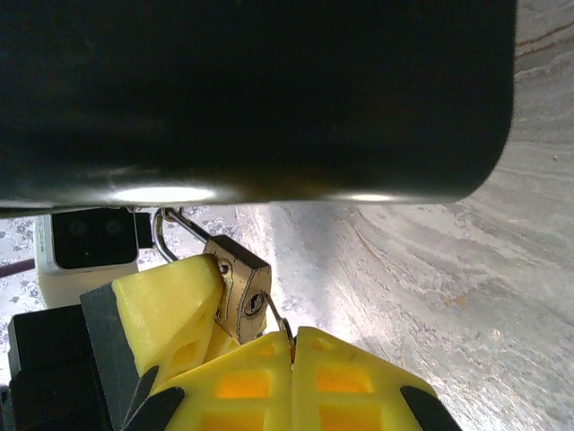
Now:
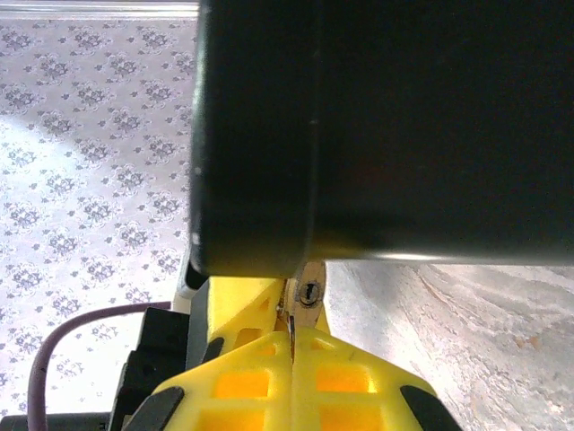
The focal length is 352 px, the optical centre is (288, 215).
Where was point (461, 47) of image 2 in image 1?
moved
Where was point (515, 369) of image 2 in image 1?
[441, 327]
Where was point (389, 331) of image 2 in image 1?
[329, 284]
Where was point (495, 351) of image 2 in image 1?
[424, 309]
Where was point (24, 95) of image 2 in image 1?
out of view
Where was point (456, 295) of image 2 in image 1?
[390, 252]
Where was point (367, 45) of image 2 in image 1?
moved
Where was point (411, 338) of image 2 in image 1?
[348, 292]
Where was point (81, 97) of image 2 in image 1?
out of view
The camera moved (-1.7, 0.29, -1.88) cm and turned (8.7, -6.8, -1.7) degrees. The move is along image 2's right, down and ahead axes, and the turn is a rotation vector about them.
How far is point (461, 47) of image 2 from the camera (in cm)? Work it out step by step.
Same point in image 1: it moved, so can't triangulate
Estimated depth ≈ 5.8 cm
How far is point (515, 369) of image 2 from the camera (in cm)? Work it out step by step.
Same point in image 1: (441, 327)
Lens distortion: small
Without the rotation = (441, 327) rotated by (-8.7, 6.8, 1.7) degrees = (502, 405)
Disparity in y = 405 - 369 = 36 px
Pixels from centre = 405 - 215 = 190 px
Depth = (focal length * move down - pixels from centre * move ahead) / disparity = (352 * 0.29 - 190 * (-1.88)) / 36 = (102.08 - (-357.2)) / 36 = 459.28 / 36 = 12.8 cm
